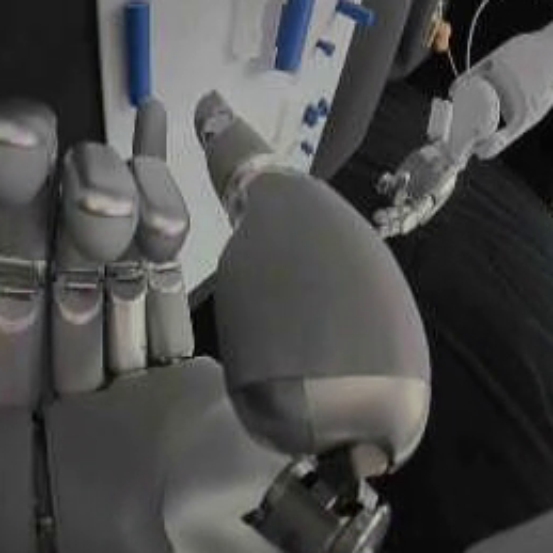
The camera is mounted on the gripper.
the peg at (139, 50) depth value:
11.3 centimetres
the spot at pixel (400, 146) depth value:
187.9 centimetres
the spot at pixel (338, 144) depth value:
60.7 centimetres
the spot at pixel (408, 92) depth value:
249.3 centimetres
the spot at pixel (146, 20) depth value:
10.5 centimetres
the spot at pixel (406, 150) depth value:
186.7 centimetres
